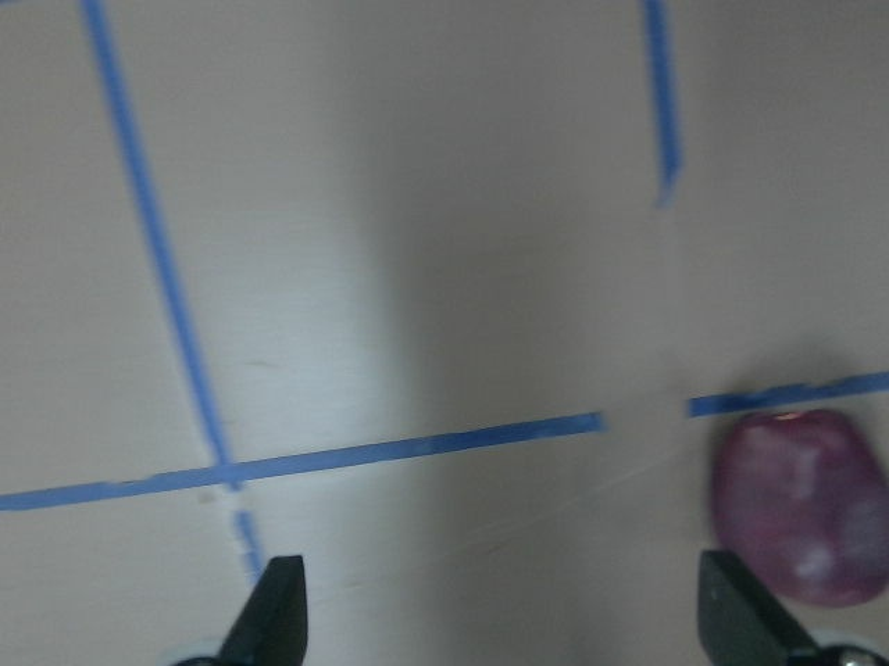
From the viewpoint of this photo, the dark maroon apple is 30.6 cm away.
Taken left-right from the claw, the dark maroon apple is located 15.3 cm to the right.
